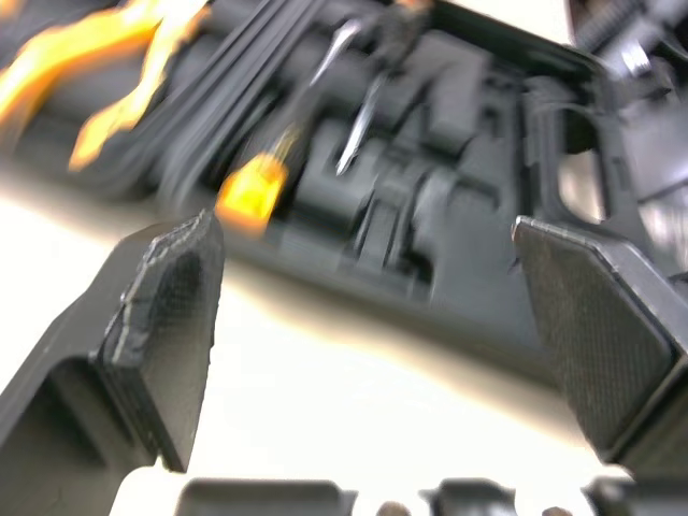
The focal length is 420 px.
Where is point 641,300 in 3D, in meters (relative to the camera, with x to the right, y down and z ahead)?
(0.044, 0.006, 0.062)

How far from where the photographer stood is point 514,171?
21.7 cm

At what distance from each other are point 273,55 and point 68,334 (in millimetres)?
183

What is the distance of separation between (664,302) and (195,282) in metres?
0.08

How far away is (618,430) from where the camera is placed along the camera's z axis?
67 mm

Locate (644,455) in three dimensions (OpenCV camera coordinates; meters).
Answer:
(0.045, 0.030, 0.063)

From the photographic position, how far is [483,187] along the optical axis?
208mm

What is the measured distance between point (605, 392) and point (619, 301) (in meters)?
0.02

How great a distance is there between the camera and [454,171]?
208 millimetres

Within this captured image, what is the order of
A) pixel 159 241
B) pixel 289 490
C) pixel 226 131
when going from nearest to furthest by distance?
pixel 289 490, pixel 159 241, pixel 226 131

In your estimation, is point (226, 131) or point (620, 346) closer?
point (620, 346)

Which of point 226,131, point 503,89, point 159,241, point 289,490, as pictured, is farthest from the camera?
point 503,89

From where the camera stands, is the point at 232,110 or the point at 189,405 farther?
the point at 232,110

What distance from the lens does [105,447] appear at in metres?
0.06

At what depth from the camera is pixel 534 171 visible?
0.21m

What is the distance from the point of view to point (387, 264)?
0.17 meters

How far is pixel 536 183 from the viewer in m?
0.21

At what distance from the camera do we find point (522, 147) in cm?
22.9

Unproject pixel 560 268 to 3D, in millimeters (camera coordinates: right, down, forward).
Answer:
(41, 2, 81)

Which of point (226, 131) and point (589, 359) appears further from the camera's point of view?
point (226, 131)

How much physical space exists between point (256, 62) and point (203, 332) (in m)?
0.16

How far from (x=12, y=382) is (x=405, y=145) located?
0.609ft
